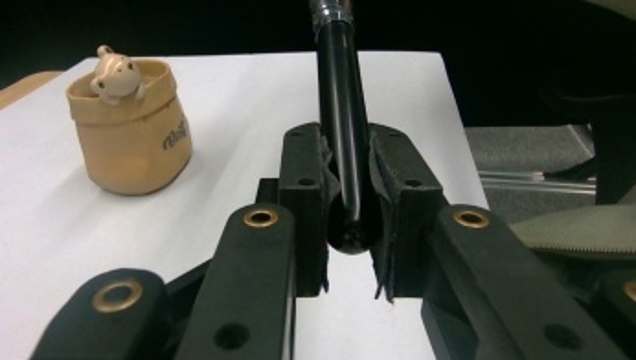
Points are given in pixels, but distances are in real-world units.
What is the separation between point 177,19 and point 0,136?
0.583 m

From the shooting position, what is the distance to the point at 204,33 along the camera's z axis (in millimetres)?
877

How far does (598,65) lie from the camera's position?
466mm

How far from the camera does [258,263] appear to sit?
6.4 centimetres

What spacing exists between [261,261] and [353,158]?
42 millimetres

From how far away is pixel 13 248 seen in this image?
0.262m

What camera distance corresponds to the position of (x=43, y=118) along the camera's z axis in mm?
426

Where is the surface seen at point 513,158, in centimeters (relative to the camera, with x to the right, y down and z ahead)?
(69.3, -7.5, 141.5)

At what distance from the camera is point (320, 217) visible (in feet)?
0.265

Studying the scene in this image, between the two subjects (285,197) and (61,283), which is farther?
(61,283)

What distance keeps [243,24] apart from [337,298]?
2.447 ft

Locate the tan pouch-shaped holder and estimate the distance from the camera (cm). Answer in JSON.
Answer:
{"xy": [129, 127], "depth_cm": 27.1}

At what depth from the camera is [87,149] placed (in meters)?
0.283

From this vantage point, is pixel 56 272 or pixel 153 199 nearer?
pixel 56 272

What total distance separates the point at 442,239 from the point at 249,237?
0.035m

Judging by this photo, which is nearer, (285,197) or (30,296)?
(285,197)

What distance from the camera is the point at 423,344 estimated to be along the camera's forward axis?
192mm

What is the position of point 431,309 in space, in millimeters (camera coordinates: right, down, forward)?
(22, 26, 79)
